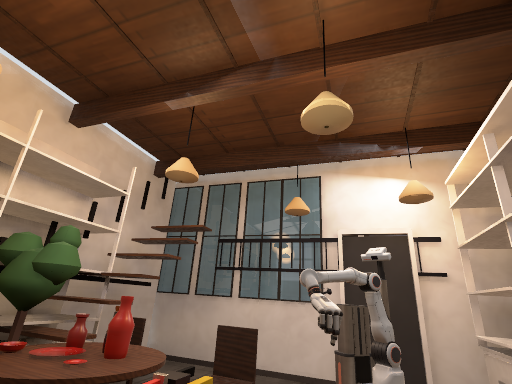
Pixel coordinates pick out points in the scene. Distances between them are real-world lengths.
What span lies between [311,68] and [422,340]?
4264 mm

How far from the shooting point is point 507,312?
13.582ft

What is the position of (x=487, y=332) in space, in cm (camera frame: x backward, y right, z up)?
(-413.5, 342.4, -207.8)

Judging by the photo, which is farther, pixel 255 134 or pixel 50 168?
pixel 255 134

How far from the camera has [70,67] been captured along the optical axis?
366.0 centimetres

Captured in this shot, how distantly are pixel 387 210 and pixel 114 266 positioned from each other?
16.899 ft

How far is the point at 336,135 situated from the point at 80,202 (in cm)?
431.4

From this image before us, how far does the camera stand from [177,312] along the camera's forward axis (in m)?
5.901

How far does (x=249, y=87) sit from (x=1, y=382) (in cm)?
320.3

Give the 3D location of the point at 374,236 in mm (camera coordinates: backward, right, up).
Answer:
(-5073, 2150, -807)

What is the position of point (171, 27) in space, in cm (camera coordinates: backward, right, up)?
(-303.7, -91.8, 178.7)

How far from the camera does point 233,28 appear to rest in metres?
3.001

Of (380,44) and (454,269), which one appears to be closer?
(380,44)

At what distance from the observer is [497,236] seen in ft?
11.163

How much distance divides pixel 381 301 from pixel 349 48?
103.06 inches

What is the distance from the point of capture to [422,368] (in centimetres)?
419.2

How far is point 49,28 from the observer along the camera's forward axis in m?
3.146

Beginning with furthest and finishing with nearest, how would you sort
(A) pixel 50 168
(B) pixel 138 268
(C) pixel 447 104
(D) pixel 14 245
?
(B) pixel 138 268 → (C) pixel 447 104 → (A) pixel 50 168 → (D) pixel 14 245

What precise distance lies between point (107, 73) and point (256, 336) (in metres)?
3.799

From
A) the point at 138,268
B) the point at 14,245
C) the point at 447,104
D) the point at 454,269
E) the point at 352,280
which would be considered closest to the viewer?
the point at 352,280

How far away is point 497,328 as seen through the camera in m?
4.114

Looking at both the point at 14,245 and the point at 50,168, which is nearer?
the point at 14,245

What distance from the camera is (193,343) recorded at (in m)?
5.551
